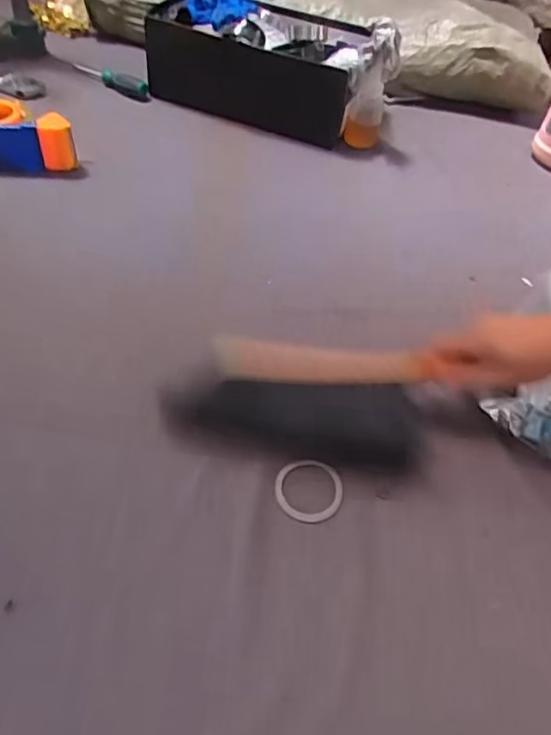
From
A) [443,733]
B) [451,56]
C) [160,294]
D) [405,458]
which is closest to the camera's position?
[443,733]

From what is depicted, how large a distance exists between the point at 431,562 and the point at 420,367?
0.165m

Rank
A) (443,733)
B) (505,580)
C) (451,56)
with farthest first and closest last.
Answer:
(451,56), (505,580), (443,733)

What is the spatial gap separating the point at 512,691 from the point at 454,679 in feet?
0.133

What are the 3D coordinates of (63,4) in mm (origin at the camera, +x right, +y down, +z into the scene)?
(-447, -767, 1216)

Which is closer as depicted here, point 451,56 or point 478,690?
point 478,690

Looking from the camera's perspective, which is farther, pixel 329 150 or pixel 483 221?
pixel 329 150

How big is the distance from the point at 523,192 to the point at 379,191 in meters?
0.230

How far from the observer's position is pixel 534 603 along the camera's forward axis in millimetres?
437

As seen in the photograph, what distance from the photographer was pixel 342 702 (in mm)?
378

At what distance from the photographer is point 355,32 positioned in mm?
972

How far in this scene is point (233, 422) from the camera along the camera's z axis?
1.675 ft

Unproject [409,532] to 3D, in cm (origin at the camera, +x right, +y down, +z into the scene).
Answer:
(10.9, 13.4, 46.8)

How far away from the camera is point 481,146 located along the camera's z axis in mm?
971

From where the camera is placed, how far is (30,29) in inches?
43.67

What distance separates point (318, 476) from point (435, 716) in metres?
0.191

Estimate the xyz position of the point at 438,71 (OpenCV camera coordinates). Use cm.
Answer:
(29.1, -52.8, 102.8)

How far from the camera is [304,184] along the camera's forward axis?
822 mm

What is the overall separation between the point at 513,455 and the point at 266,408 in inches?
8.92

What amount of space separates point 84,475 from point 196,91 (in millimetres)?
746

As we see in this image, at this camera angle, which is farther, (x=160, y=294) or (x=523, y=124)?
(x=523, y=124)

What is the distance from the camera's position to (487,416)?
1.792 ft

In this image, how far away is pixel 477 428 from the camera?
0.537 m
